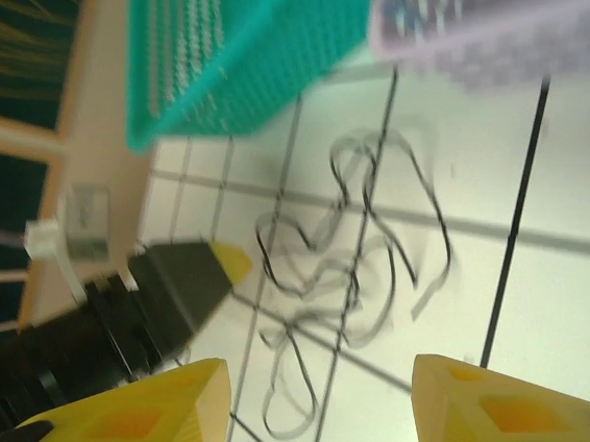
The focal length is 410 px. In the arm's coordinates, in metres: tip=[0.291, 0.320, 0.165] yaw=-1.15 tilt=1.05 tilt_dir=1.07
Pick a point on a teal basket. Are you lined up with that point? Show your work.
Teal basket: at (240, 66)
Spot straight below the gripper: (551, 360)
Error right in the picture ~ -0.121 m
Error up in the picture ~ 0.182 m
Picture right, in the arm's axes = (cos(yaw), sin(yaw)) = (cos(-1.15), sin(-1.15)) = (0.408, -0.913)
Picture up, in the arm's axes = (-sin(yaw), cos(yaw)) = (0.913, 0.408)
Move = error right * picture right + error up * picture up = -0.121 * (0.408, -0.913) + 0.182 * (0.913, 0.408) = (0.117, 0.185) m
New position = tip + move = (0.291, 0.320) + (0.117, 0.185) = (0.408, 0.505) m
Length of the move = sqrt(0.117**2 + 0.185**2) = 0.219 m
Lined up (within 0.02 m)? 0.219 >= 0.02, so no
